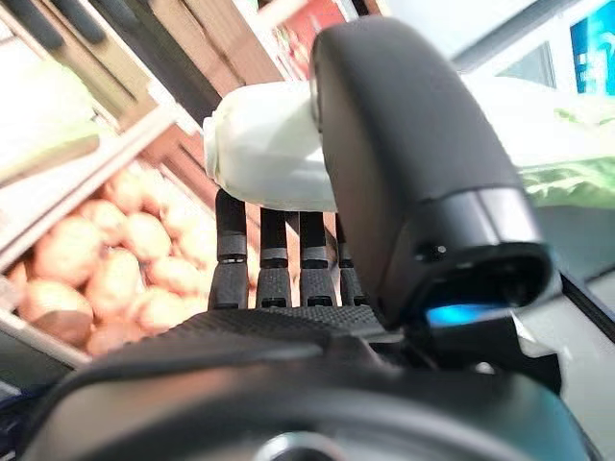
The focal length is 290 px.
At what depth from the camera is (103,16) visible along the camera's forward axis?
0.35 metres

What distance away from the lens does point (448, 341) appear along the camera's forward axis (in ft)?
0.17

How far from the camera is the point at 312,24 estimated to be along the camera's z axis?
53.7 centimetres

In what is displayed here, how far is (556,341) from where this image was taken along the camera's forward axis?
188.5 cm

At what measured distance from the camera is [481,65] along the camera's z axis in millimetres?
1189

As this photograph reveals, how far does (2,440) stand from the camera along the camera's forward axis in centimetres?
32.9

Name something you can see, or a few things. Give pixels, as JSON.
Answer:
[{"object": "cabbage stem", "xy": [258, 148]}]

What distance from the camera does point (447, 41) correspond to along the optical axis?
1100mm
